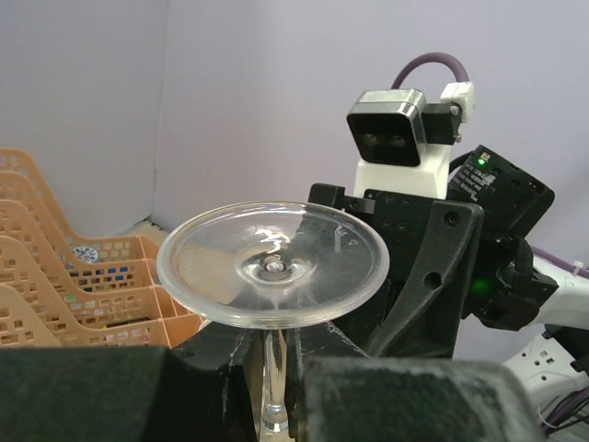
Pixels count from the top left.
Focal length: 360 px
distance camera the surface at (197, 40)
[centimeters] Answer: Approx. 74.8 centimeters
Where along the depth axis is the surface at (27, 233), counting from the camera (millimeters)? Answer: Approx. 483 millimeters
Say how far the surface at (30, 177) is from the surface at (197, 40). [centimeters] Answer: Approx. 41.8 centimeters
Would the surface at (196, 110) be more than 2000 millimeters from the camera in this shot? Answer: Nope
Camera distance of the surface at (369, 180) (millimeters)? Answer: Approx. 227 millimeters
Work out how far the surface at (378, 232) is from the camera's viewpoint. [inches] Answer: Approx. 8.2 inches
